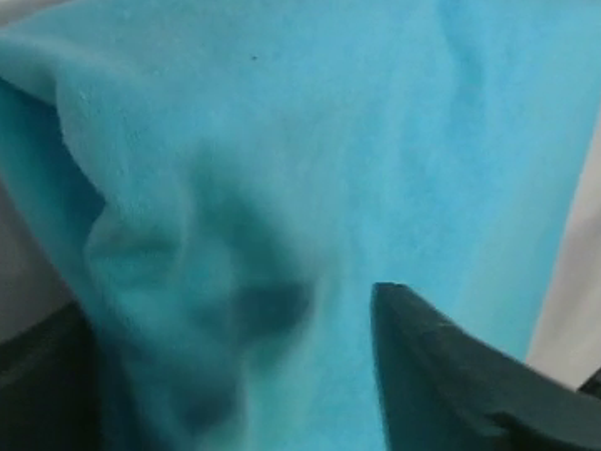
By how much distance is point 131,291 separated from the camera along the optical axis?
0.366 ft

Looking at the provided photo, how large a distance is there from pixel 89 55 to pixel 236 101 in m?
0.027

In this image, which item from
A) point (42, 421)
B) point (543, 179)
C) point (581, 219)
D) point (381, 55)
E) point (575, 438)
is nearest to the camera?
point (575, 438)

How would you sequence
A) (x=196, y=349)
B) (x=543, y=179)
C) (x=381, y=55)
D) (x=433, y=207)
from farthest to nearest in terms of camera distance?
(x=543, y=179) > (x=433, y=207) > (x=381, y=55) > (x=196, y=349)

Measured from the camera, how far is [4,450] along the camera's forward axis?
3.27 inches

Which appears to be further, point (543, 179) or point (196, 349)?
point (543, 179)

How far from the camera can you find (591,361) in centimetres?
45.8

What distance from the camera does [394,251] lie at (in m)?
0.174

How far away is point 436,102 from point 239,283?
0.250 feet

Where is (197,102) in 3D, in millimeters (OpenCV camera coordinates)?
(-18, -21, 111)

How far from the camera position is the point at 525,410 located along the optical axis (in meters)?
0.078

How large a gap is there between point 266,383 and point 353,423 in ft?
0.157

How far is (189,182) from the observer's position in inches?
4.43

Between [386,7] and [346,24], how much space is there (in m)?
0.015

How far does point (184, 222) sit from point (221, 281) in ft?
0.061

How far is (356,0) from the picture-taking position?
0.142m

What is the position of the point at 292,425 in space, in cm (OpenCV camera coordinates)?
(-0.2, 4.9, 16.1)

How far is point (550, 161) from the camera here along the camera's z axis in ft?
0.774

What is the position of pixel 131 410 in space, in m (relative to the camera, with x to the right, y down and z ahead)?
(-0.033, 0.035, 0.125)

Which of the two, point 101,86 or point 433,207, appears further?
point 433,207

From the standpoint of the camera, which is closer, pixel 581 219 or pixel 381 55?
pixel 381 55

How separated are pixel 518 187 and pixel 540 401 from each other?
14.9 cm

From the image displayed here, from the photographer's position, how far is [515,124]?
20.5 centimetres
